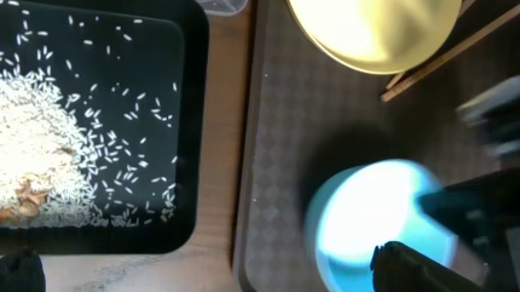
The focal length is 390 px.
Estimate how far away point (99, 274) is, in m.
0.30
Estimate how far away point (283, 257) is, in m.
0.34
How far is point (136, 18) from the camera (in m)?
0.31
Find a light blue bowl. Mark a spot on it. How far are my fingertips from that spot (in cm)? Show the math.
Where the fingertips would meet: at (200, 266), depth ≈ 9.5 cm
Light blue bowl: at (364, 215), depth ≈ 33.5 cm
Ahead = object depth - fingertip depth = 33.5 - 9.5 = 24.0 cm
Right of the fingertips ≈ 13.7 cm
Down from the fingertips ≈ 4.1 cm
Straight-line distance = sqrt(ahead^2 + right^2 + down^2) = sqrt(24.0^2 + 13.7^2 + 4.1^2) = 27.9 cm
